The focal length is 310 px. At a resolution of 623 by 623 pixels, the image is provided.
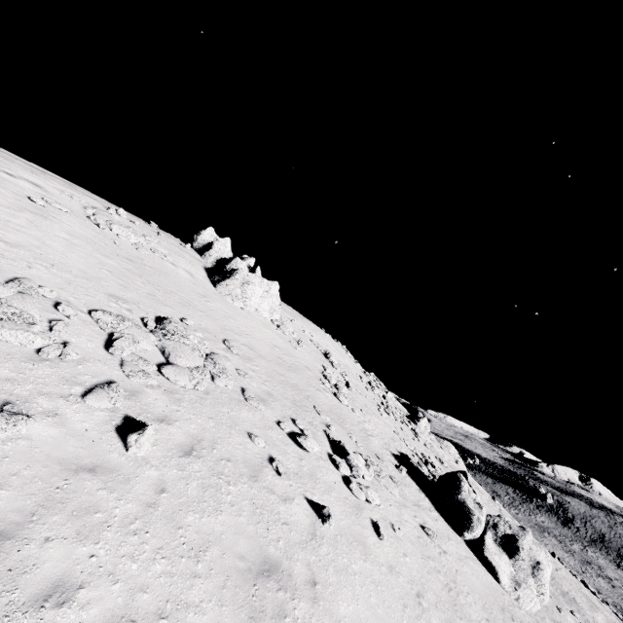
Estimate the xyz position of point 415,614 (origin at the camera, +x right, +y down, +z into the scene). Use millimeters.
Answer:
(2938, 8594, 8828)

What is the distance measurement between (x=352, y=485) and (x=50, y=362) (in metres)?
10.8

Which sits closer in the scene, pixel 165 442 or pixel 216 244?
pixel 165 442

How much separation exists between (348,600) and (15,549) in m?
7.05

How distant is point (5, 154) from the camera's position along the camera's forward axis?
18031mm

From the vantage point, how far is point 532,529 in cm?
7644

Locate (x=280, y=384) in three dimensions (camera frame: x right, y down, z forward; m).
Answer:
(-1.60, 3.78, 16.22)

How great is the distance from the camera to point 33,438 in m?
5.90

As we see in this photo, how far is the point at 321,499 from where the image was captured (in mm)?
10297

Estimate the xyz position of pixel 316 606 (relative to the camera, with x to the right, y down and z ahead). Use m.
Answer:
(0.12, 6.50, 6.85)

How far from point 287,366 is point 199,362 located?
817 cm

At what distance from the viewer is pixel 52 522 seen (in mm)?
5004

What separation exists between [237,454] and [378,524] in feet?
19.9

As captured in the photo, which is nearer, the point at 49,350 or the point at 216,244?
the point at 49,350

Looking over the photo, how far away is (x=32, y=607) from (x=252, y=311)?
65.9 feet

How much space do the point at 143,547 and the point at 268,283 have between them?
22199 mm

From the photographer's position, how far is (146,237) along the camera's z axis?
20359mm

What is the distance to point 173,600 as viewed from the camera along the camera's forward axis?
204 inches

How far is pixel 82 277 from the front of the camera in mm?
11750

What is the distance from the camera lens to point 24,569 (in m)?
4.35

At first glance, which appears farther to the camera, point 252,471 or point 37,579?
point 252,471

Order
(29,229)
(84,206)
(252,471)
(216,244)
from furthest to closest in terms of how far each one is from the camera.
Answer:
(216,244)
(84,206)
(29,229)
(252,471)

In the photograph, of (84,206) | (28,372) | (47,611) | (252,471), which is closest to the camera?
(47,611)
